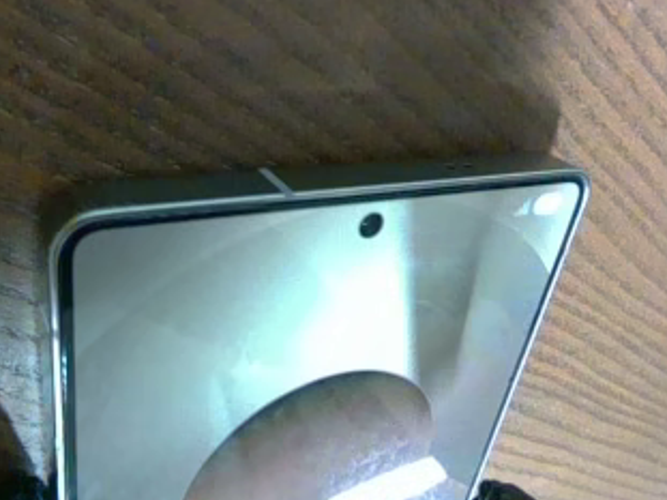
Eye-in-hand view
1. What's the 3D distance pixel 221,232 to pixel 337,262? [centimeters] Answer in JSON.
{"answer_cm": 2}
2. How far is pixel 648,219 from where the picture was taken? [centimeters] Answer in JSON.
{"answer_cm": 15}
3. Can you tell how far pixel 344,93 is from the camera? [centimeters] Answer in JSON.
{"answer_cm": 9}
4. Need depth of pixel 453,400 from the camera. [centimeters] Answer in JSON.
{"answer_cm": 12}
5. Is the separation between pixel 451,142 and the camera under 30 cm? Answer in JSON.
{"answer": true}
6. Straight-line distance, pixel 442,260 to pixel 453,400? [centimeters] Answer in JSON.
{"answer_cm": 3}
7. Is pixel 442,260 or is pixel 221,232 the farther one from the camera? Answer in JSON.
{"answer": "pixel 442,260"}
